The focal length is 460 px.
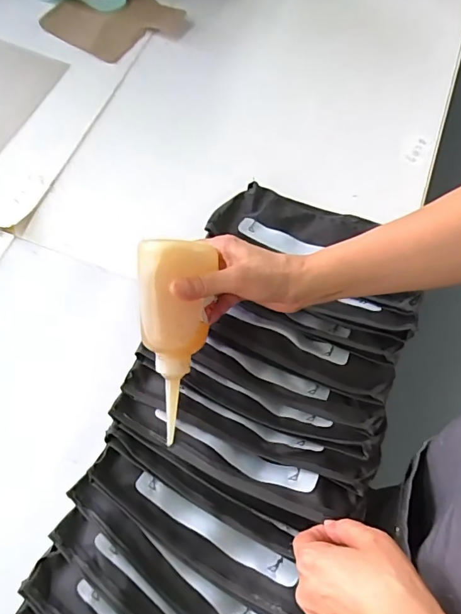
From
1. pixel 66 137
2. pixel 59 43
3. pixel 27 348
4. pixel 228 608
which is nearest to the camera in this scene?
pixel 228 608

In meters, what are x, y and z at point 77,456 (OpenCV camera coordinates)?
(-0.172, 0.170, 0.512)

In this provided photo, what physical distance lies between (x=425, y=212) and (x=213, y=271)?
18.0 cm

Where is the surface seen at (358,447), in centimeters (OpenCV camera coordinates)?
(11.4, 12.6, 39.5)

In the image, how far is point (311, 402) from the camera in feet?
1.40

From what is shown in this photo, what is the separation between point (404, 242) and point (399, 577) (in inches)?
9.62

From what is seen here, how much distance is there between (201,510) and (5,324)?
1.010 ft

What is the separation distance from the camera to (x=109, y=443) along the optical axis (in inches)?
16.16

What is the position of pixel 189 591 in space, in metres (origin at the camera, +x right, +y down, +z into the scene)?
(-0.034, 0.237, 0.364)

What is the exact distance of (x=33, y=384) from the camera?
1.713 feet

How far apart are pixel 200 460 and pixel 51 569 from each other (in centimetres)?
14.8

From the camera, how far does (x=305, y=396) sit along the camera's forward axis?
0.43 metres

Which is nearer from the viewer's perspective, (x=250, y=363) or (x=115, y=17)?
(x=250, y=363)

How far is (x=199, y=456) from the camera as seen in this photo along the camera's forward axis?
401 mm

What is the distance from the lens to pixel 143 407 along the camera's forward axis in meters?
0.43

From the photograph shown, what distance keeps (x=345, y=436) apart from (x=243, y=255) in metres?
0.19

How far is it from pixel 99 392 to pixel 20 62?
48.9 centimetres

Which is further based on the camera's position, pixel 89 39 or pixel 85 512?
pixel 89 39

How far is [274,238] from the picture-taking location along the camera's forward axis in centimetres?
51.9

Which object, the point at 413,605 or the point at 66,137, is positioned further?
the point at 66,137

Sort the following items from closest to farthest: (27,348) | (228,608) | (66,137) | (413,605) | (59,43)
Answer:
(413,605), (228,608), (27,348), (66,137), (59,43)

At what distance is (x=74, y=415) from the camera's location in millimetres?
527

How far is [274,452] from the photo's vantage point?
0.41m
